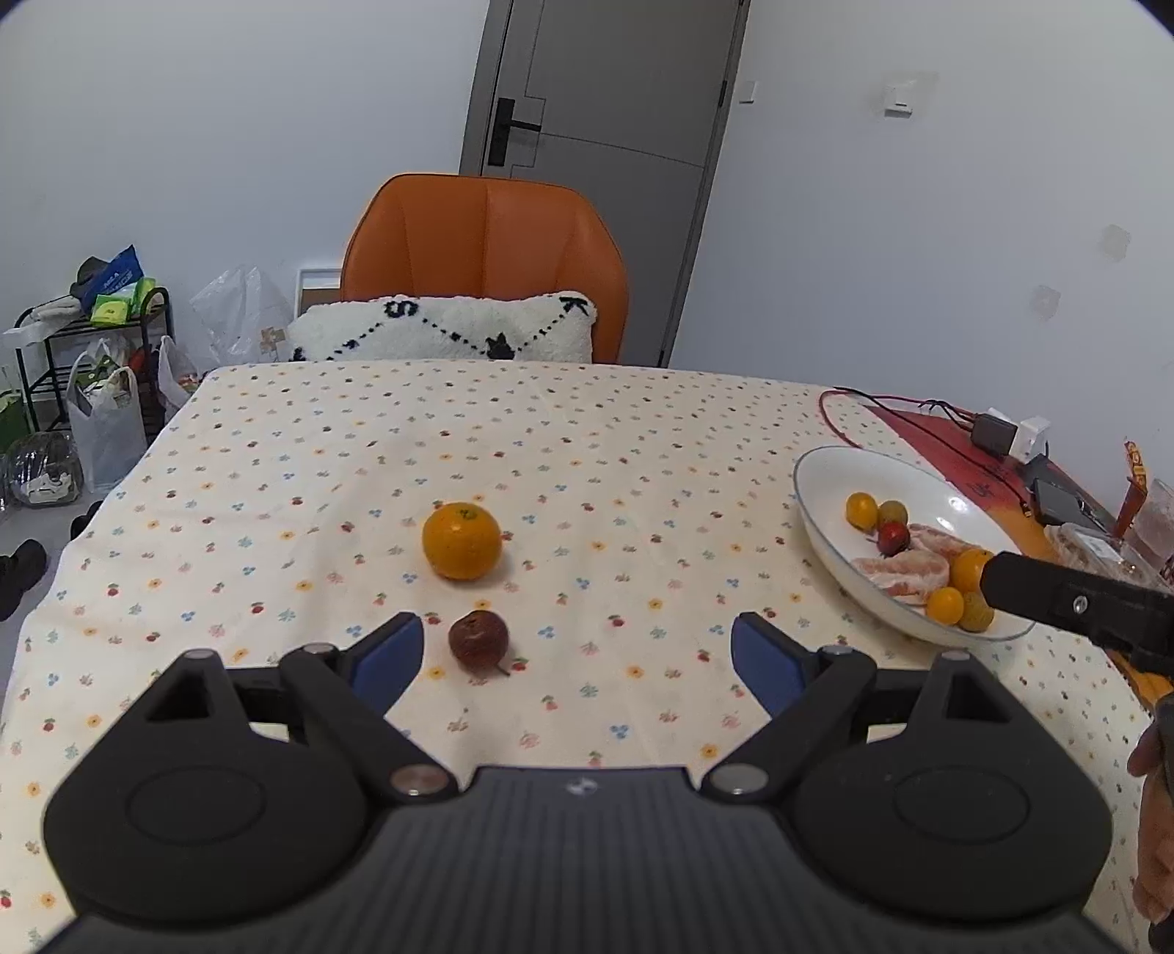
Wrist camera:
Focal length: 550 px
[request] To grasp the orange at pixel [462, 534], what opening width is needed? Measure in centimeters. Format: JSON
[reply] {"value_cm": 3.9}
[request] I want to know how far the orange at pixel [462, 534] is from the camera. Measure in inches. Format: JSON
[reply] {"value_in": 9.9}
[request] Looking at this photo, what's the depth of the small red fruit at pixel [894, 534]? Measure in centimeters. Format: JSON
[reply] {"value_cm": 33.1}
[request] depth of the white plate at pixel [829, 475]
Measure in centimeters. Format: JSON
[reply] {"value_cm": 37.6}
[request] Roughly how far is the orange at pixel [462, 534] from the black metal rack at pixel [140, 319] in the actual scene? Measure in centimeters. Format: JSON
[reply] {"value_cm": 172.1}
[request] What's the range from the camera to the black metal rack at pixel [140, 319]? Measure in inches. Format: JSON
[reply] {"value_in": 48.0}
